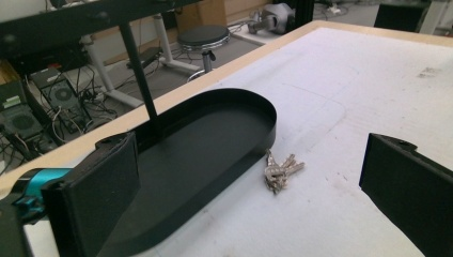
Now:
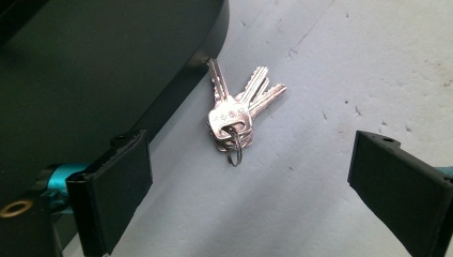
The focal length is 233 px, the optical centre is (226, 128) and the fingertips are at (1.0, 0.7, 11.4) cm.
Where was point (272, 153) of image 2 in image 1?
[298, 193]
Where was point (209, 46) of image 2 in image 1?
[265, 144]
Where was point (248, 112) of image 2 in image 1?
[285, 171]
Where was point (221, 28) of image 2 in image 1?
[271, 137]
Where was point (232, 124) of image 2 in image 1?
[277, 175]
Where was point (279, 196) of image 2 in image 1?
[302, 214]
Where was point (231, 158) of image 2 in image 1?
[275, 192]
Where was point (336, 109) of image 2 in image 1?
[332, 176]
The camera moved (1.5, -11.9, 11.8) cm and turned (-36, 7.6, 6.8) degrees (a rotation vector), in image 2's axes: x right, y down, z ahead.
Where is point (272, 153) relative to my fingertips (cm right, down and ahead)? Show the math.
Match in image 1: (298, 193)
Lens distortion: small
Without the rotation = (298, 193) rotated by (36, -7.6, -6.8) degrees = (265, 34)
Shift in y = 34 - 153 = -119 px
Pixels from centre = 34 - 128 = -94 px
Depth = (focal length * move down - pixels from centre * move ahead) / shift = (233 * (-11.9) - (-94) * 11.8) / (-119) = (-2772.7 - (-1109.2)) / (-119) = -1663.5 / (-119) = 14.0 cm
Right of the camera = (x - centre x) * depth / focal length = (272 - 226) * 14.0 / 233 = 2.8 cm
Down from the camera = (y - centre y) * depth / focal length = (153 - 128) * 14.0 / 233 = 1.5 cm
From the fingertips = (right, down, depth) - fingertips = (2.8, 1.5, 14.0) - (1.0, 0.7, 11.4) = (1.8, 0.8, 2.6) cm
If I closed now, would that point be between the fingertips? no
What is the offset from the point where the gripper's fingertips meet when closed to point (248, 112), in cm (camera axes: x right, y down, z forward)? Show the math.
Match in image 1: (285, 171)
Lens distortion: small
Without the rotation = (285, 171) rotated by (36, -7.6, -6.8) degrees = (252, 11)
Shift in y = 11 - 112 = -101 px
Pixels from centre = 11 - 128 = -117 px
Depth = (focal length * move down - pixels from centre * move ahead) / shift = (233 * (-11.9) - (-117) * 11.8) / (-101) = (-2772.7 - (-1380.6)) / (-101) = -1392.1 / (-101) = 13.8 cm
Right of the camera = (x - centre x) * depth / focal length = (248 - 226) * 13.8 / 233 = 1.3 cm
Down from the camera = (y - centre y) * depth / focal length = (112 - 128) * 13.8 / 233 = -0.9 cm
From the fingertips = (right, down, depth) - fingertips = (1.3, -0.9, 13.8) - (1.0, 0.7, 11.4) = (0.3, -1.6, 2.4) cm
If I closed now, would that point be between the fingertips? no
